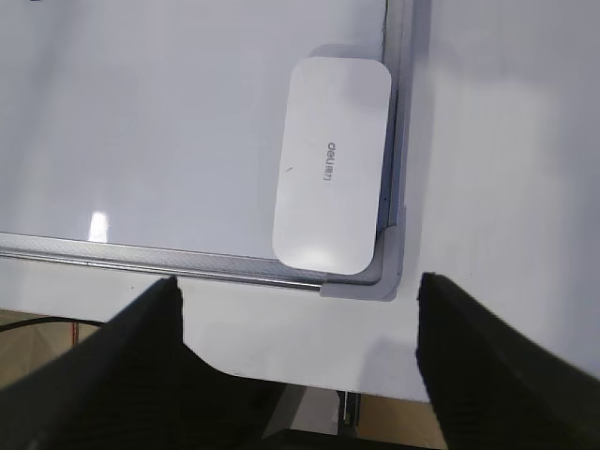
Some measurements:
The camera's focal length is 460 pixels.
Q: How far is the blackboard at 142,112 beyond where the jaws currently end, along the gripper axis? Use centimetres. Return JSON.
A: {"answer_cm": 23.2}
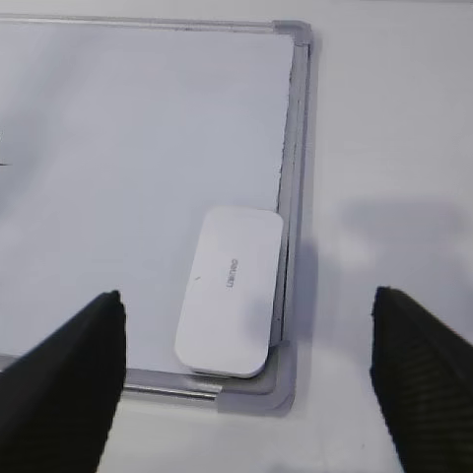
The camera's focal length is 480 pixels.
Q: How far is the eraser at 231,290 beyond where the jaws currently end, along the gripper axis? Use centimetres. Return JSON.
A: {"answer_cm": 18.2}
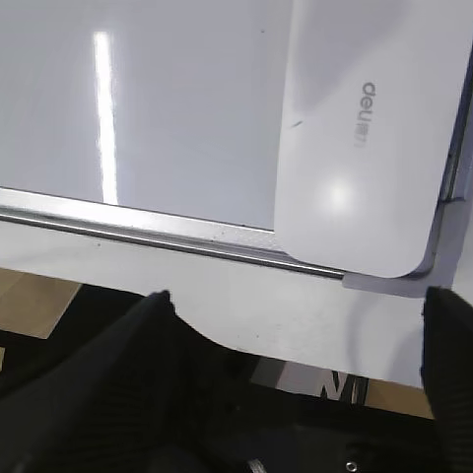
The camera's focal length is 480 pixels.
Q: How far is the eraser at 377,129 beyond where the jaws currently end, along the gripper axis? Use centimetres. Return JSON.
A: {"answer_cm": 6.9}
